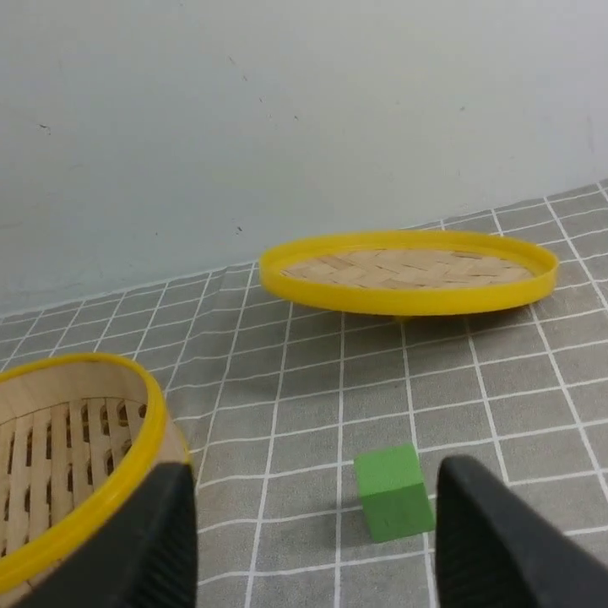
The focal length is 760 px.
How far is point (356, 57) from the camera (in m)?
0.670
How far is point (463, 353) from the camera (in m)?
0.538
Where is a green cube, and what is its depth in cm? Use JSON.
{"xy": [391, 491], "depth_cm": 39.6}
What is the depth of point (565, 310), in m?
0.545
